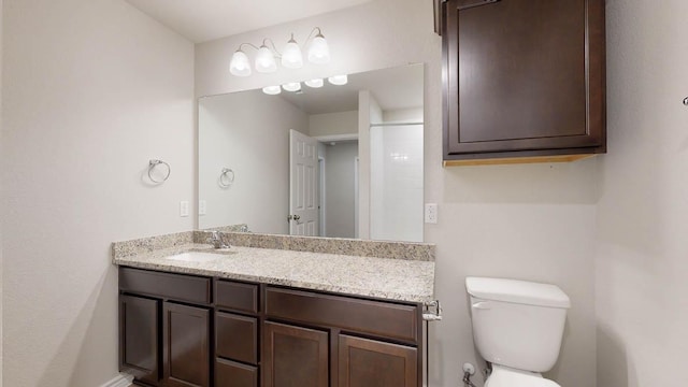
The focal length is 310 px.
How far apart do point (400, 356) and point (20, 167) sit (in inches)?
77.6

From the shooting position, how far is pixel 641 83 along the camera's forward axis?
1.26 m

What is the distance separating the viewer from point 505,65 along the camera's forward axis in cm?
142

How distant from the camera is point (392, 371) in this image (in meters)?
1.29

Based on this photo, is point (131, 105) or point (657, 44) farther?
point (131, 105)

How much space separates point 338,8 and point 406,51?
55 centimetres

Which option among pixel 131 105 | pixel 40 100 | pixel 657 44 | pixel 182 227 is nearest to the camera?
pixel 657 44

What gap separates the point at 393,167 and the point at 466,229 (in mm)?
549

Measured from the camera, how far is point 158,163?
85.2 inches

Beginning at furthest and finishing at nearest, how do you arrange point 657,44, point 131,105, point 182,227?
1. point 182,227
2. point 131,105
3. point 657,44

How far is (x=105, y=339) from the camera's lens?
189 centimetres

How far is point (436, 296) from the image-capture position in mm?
1817

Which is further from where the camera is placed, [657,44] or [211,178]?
[211,178]

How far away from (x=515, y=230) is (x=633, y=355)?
26.5 inches

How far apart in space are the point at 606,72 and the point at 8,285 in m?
2.97

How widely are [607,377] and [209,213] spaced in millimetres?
2602

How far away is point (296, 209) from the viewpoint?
2.18 metres

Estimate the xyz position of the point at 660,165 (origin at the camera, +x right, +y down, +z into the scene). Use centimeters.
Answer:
(118, -11, 117)

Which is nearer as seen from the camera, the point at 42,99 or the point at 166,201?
the point at 42,99

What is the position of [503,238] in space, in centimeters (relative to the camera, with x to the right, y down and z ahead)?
(87, 24, 172)

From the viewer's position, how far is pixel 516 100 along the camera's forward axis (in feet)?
4.59

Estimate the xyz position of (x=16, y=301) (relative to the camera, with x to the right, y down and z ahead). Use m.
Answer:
(-1.57, 0.52, 1.50)

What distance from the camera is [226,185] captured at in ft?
8.00
